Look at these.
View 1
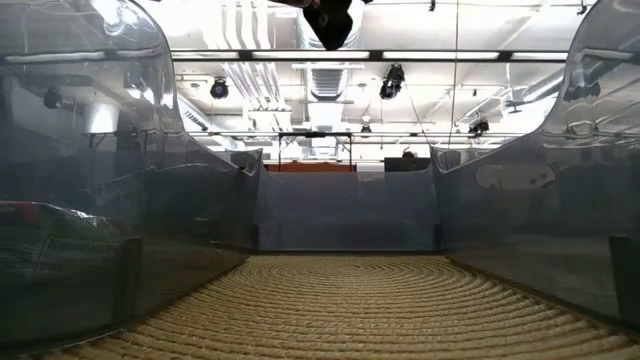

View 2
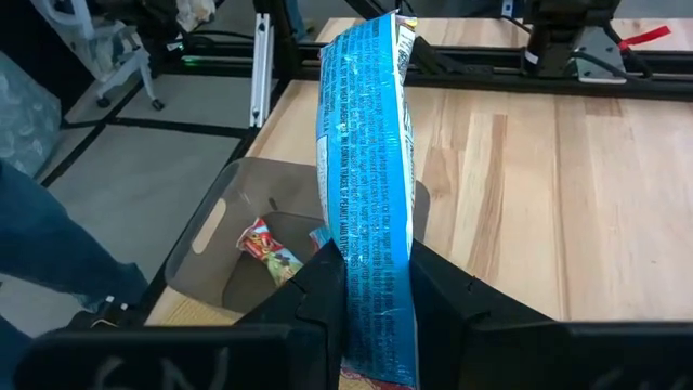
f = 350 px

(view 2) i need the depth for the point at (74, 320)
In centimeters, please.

The camera is separated from the point at (74, 320) by 30.3 centimeters.

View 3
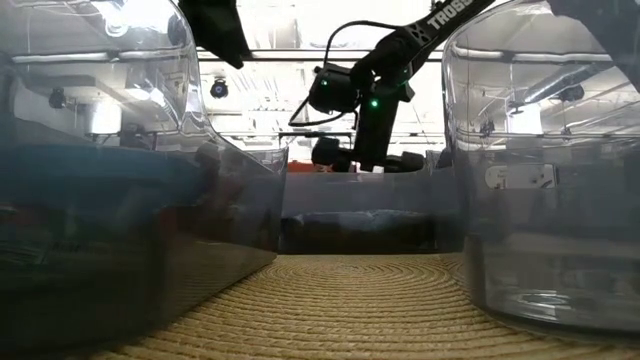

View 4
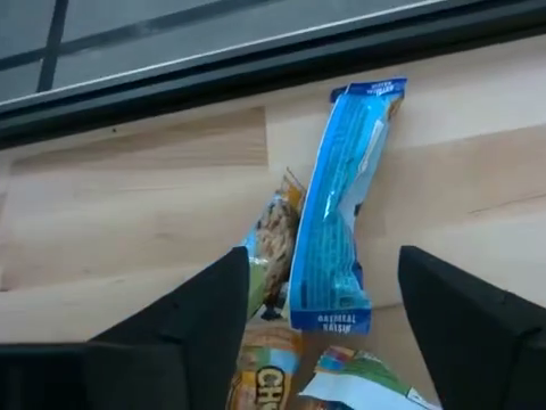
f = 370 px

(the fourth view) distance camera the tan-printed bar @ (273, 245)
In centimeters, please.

Measured from the camera, the tan-printed bar @ (273, 245) is 15.9 centimeters away.

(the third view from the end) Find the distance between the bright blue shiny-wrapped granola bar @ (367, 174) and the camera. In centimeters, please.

The bright blue shiny-wrapped granola bar @ (367, 174) is at a depth of 8.9 centimeters.

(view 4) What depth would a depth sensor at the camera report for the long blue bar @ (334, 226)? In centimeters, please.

The distance from the camera to the long blue bar @ (334, 226) is 15.0 centimeters.

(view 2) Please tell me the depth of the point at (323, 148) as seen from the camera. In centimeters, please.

Judging by eye, the point at (323, 148) is 9.6 centimeters from the camera.

